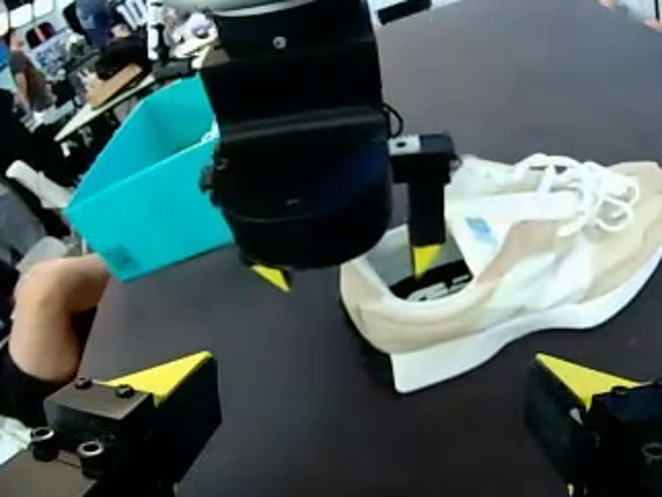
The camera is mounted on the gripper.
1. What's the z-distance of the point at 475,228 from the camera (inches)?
The depth is 10.6 inches.
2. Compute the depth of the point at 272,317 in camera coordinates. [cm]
It's about 43.1 centimeters away.
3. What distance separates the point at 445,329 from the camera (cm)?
That's 27.5 centimeters.
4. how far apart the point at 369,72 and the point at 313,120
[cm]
I'd say 2.8 centimeters.
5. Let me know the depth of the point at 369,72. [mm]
That's 153 millimeters.
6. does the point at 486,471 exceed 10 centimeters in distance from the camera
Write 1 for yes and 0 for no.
1
